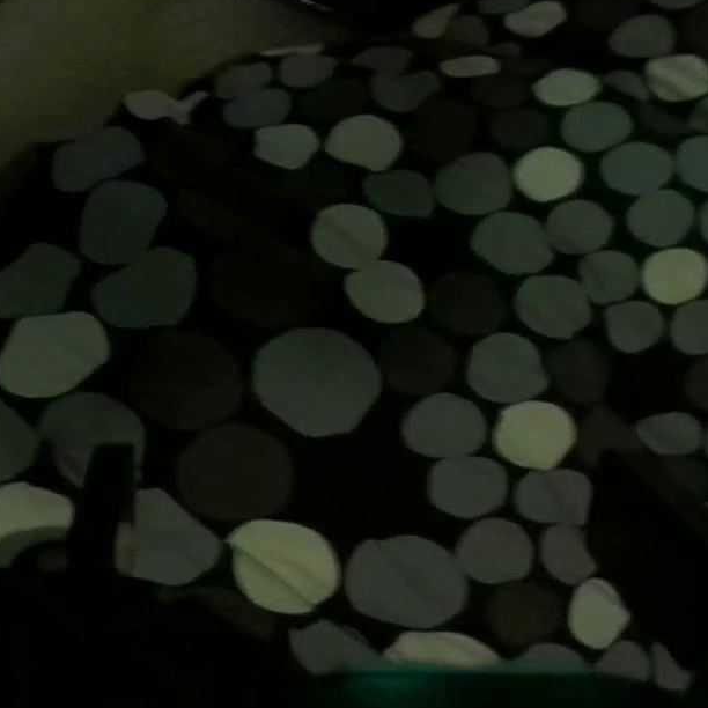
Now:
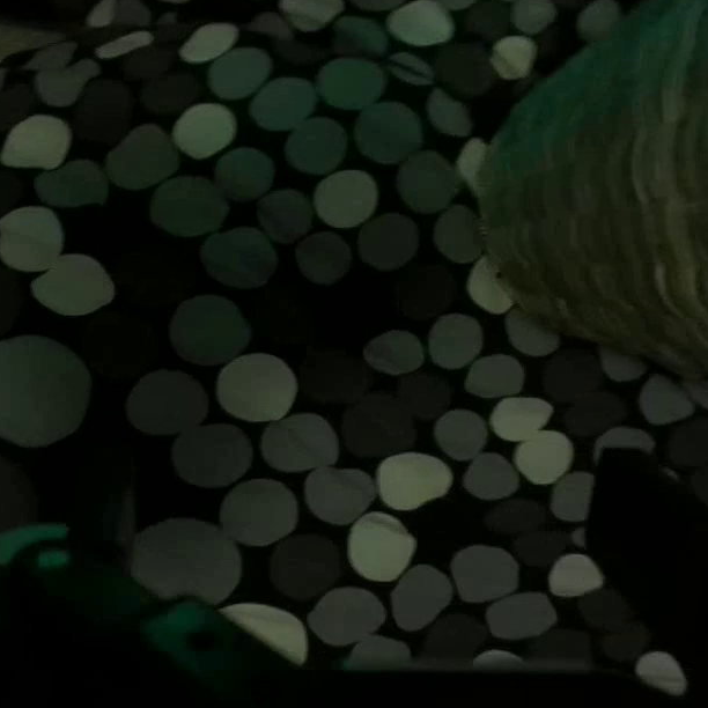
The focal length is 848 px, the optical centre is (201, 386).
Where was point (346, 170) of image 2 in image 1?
[683, 248]
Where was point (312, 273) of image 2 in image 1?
[618, 339]
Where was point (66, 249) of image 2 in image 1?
[386, 255]
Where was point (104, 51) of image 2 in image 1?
[449, 68]
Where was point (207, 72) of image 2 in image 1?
[562, 117]
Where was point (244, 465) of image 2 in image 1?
[494, 503]
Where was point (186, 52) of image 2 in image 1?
[541, 91]
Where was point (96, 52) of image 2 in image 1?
[440, 67]
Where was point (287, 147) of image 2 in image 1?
[630, 211]
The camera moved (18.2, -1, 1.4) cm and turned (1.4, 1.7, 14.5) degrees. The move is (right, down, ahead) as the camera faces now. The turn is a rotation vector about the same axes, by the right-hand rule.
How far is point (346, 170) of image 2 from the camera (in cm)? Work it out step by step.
Same point in image 1: (683, 248)
Lens distortion: small
With the camera's turn undone = (683, 248) rotated by (-1.4, -1.7, -14.5) degrees = (602, 160)
Shift in x = 602 - 346 = 256 px
Pixels from centre = 602 - 201 = 401 px
Depth = (focal length × move right - pixels from centre × move ahead) / shift = (848 × 18.2 - 401 × 1.4) / 256 = (15433.6 - 561.4) / 256 = 14872.2 / 256 = 58.1 cm
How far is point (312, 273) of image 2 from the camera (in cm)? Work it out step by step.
Same point in image 1: (618, 339)
Lens distortion: small
With the camera's turn undone = (618, 339) rotated by (-1.4, -1.7, -14.5) degrees = (565, 262)
Shift in x = 565 - 312 = 253 px
Pixels from centre = 565 - 201 = 364 px
Depth = (focal length × move right - pixels from centre × move ahead) / shift = (848 × 18.2 - 364 × 1.4) / 253 = (15433.6 - 509.6) / 253 = 14924 / 253 = 59.0 cm
